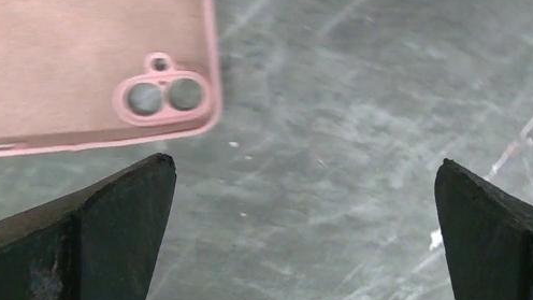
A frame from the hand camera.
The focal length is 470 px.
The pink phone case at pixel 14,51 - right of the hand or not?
No.

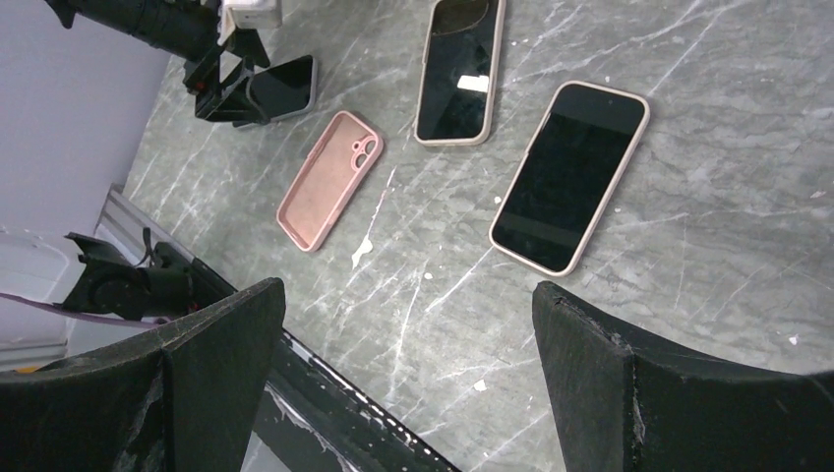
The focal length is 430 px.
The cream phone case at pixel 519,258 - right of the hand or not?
Yes.

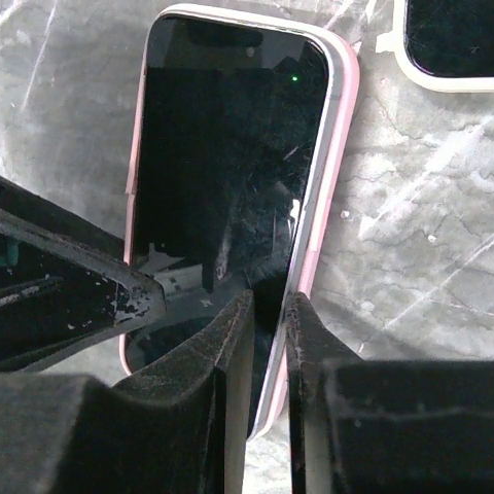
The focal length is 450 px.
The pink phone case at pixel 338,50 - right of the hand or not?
Yes.

